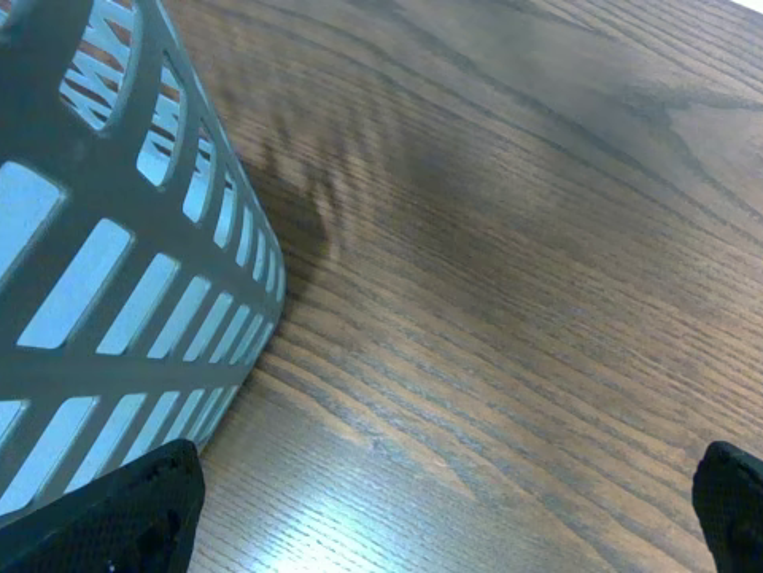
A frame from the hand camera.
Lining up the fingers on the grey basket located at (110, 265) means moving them 6.4 cm left and 3.3 cm up.
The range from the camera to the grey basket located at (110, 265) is 9.9 cm.
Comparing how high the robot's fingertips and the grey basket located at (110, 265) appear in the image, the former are lower.
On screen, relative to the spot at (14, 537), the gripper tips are higher.
